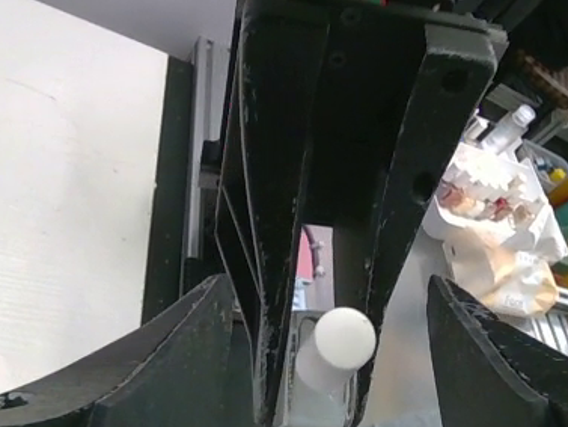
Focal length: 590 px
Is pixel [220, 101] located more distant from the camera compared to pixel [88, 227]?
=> Yes.
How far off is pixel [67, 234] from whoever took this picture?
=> 52.7cm or so.
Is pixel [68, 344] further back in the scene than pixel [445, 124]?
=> Yes.
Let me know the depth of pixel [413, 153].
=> Maybe 17.2cm.
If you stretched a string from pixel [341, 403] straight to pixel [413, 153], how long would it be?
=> That's roughly 7.7cm.
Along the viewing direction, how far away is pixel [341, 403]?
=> Looks like 17.4cm.
